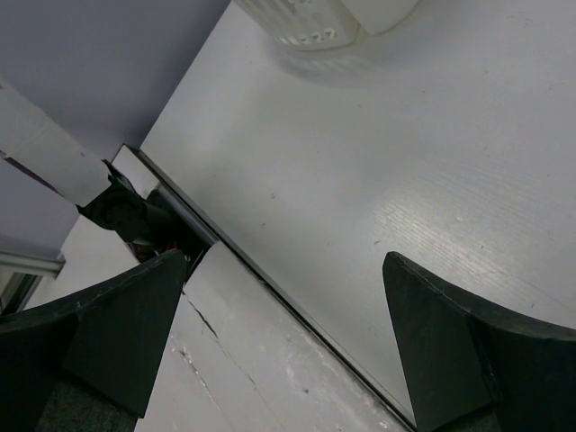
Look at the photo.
Quick one: depth of the rack seen at (306, 22)? I need it in millimetres. Reply in plain English.
In this image, the depth of the rack seen at (306, 22) is roughly 435 millimetres.

Quick one: depth of the spot at (376, 248)? I need it in millimetres. Reply in plain English.
In this image, the depth of the spot at (376, 248) is roughly 366 millimetres.

Quick one: depth of the spot at (409, 54)? I need it in millimetres. Reply in plain English.
In this image, the depth of the spot at (409, 54) is roughly 418 millimetres.

Quick one: depth of the spot at (292, 178)? I need it in millimetres. Reply in plain English.
In this image, the depth of the spot at (292, 178) is roughly 461 millimetres.

Quick one: depth of the spot at (499, 152)? I need it in millimetres. Reply in plain English.
In this image, the depth of the spot at (499, 152) is roughly 328 millimetres.

Quick one: depth of the spot at (166, 160)? I need it in millimetres. Reply in plain English.
In this image, the depth of the spot at (166, 160) is roughly 650 millimetres.

What's the range from the camera to the spot at (128, 221)? I need it in millimetres. Reply in plain English.
The estimated depth of the spot at (128, 221) from the camera is 476 millimetres.

